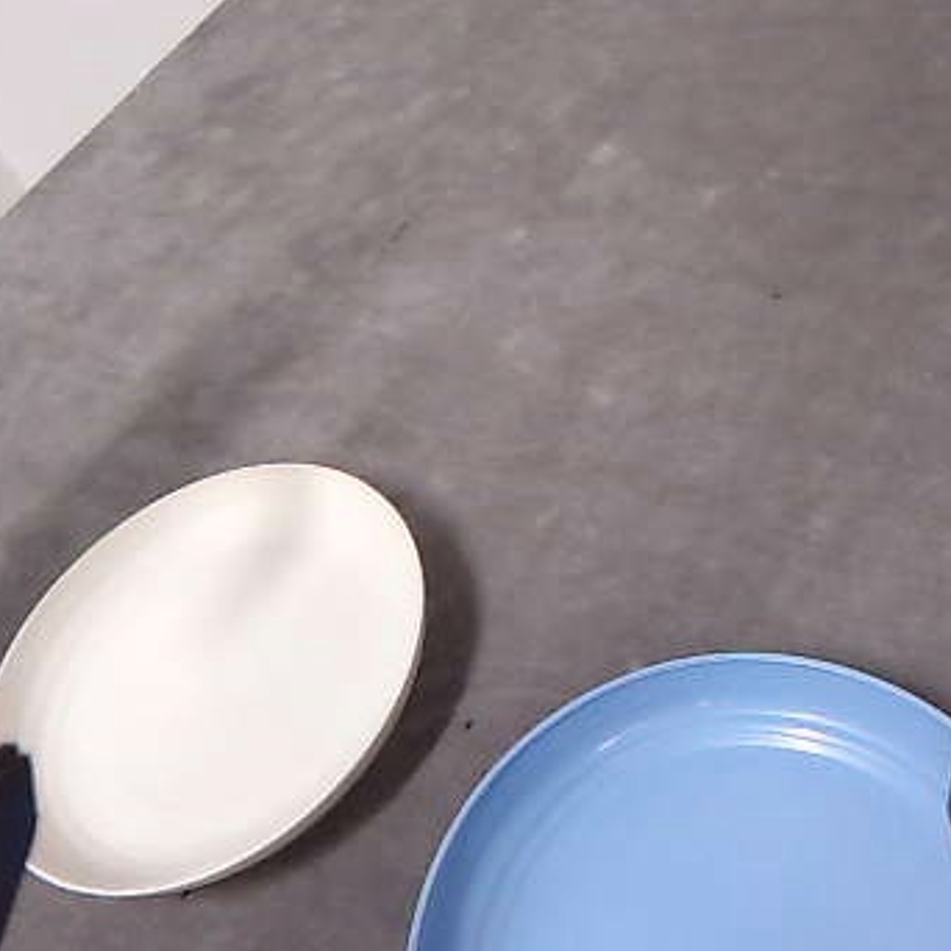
The lateral shift required before the jaws line up with the blue plate @ <696, 935> is 2.5 inches to the right.
With the gripper as reference, the white plate @ <207, 677> sits to the left.
For the fingers to point right at the blue plate @ <696, 935>, the wrist-cam view says move down.
